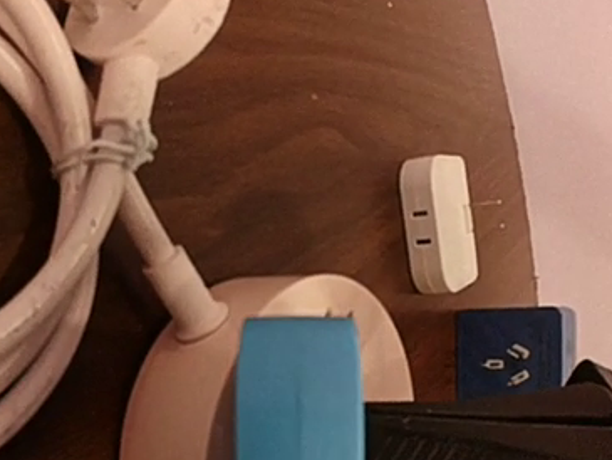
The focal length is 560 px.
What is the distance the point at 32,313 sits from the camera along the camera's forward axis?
0.09 m

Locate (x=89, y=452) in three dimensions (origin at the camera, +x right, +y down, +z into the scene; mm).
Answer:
(-49, 49, 113)

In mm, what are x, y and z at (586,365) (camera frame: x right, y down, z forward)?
(89, 41, 159)

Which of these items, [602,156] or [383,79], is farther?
[602,156]

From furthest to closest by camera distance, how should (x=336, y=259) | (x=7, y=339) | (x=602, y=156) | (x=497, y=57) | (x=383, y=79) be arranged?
(x=602, y=156), (x=497, y=57), (x=383, y=79), (x=336, y=259), (x=7, y=339)

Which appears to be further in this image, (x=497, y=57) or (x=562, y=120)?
(x=562, y=120)

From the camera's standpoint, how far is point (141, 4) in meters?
0.10

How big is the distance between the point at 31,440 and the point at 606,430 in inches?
5.12

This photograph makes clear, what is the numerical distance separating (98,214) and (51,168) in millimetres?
16

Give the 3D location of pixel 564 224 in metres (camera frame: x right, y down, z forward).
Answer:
(0.247, -0.010, 0.503)

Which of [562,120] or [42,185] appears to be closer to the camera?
[42,185]

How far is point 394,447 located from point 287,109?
11.7 centimetres

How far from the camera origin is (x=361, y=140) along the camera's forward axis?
0.23m

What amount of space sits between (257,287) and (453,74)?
254 millimetres

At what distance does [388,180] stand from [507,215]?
7.94 inches

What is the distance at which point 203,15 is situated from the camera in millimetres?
108

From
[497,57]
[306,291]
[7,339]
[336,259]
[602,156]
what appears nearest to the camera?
[7,339]

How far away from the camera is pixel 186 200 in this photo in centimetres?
14.7

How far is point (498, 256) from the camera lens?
15.08 inches

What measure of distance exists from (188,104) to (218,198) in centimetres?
2.8

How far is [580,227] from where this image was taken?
1.626 feet

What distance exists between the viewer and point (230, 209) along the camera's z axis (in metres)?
0.16

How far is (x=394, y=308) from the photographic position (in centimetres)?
24.0
